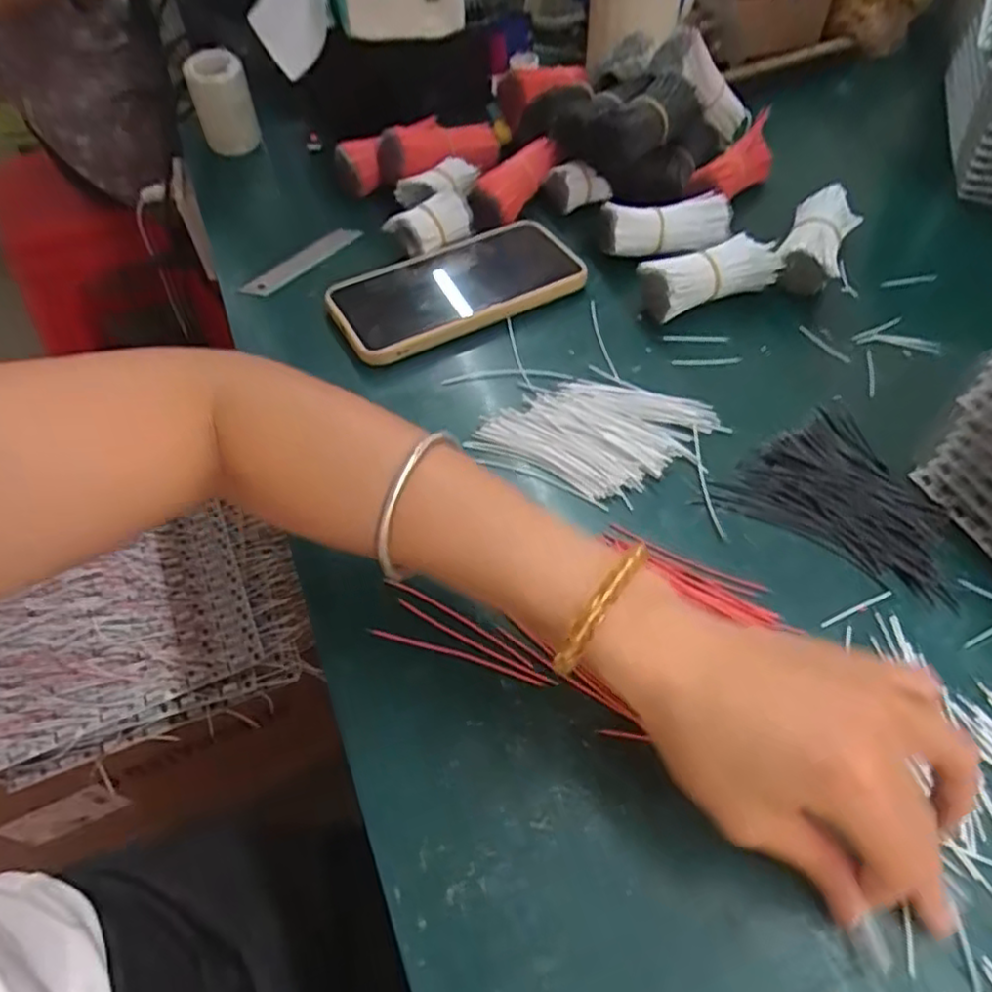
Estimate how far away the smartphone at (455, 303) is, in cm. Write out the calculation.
Edge pixels: (340, 332), (569, 248)
Real span parallel to the image plane ≈ 16.3 cm
Apparent span = √((569 − 340)² + (332 − 248)²) = 244 px
Focal length ≈ 690 px
Depth = focal length × real span / apparent span = 690 × 16.3 / 244 = 46.1 cm
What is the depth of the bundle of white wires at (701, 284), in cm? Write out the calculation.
Edge pixels: (641, 298), (776, 251)
Real span parallel to the image plane ≈ 9.4 cm
Apparent span = √((776 − 641)² + (298 − 251)²) = 143 px
Depth = focal length × real span / apparent span = 690 × 9.4 / 143 = 45.4 cm
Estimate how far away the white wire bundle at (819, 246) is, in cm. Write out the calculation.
Edge pixels: (842, 186), (792, 292)
Real span parallel to the image plane ≈ 8.1 cm
Apparent span = √((842 − 792)² + (292 − 186)²) = 117 px
Depth = focal length × real span / apparent span = 690 × 8.1 / 117 = 47.8 cm
